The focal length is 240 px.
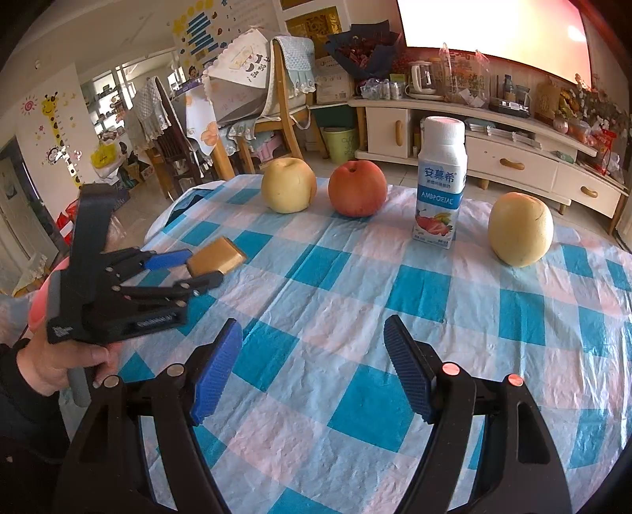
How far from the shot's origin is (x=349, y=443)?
0.13 m

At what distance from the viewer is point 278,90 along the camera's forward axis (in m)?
1.07

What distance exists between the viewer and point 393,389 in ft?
0.50

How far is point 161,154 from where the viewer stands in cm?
135.1

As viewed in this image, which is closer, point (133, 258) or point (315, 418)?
point (315, 418)

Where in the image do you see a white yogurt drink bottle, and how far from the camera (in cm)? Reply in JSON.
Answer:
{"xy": [439, 185], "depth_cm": 20.0}

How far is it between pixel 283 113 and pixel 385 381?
4.474 feet

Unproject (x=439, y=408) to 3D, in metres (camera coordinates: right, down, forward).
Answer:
(0.040, 0.047, 0.058)

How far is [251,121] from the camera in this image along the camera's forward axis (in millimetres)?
1253

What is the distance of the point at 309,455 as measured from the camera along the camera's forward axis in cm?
12.7

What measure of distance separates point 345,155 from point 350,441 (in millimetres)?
1546

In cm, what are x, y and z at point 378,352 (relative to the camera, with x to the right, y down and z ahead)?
(5.3, 7.5, 17.7)

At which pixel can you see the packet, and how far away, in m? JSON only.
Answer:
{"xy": [215, 256], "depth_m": 0.243}

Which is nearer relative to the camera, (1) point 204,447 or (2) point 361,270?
(1) point 204,447

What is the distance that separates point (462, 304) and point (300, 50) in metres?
1.46

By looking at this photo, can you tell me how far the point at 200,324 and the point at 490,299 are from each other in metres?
0.29

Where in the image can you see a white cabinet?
[513, 162]

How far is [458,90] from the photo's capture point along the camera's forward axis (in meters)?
0.81

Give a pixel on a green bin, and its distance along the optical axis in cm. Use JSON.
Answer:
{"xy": [339, 144], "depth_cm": 140.1}

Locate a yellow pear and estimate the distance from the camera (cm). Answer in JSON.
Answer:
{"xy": [288, 191], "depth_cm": 30.9}

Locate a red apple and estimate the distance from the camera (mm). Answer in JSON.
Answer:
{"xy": [357, 189], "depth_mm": 275}

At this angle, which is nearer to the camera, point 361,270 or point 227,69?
point 361,270

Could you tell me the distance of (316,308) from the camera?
0.22 metres
